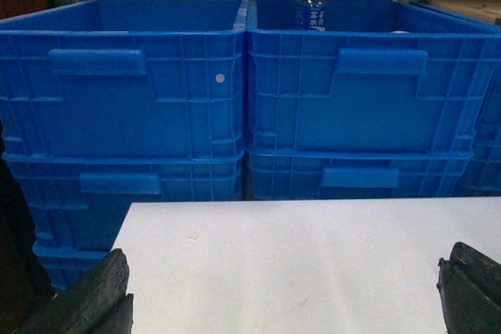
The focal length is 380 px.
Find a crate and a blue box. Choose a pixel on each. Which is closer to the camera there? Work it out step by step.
Crate: pixel (127, 78), depth ~ 43.2 cm
Blue box: pixel (297, 175), depth ~ 53.1 cm
Compare the depths: 43.2 < 53.1
Answer: crate
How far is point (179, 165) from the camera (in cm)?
49.2
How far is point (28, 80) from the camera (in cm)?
43.4
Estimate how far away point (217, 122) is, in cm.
46.6
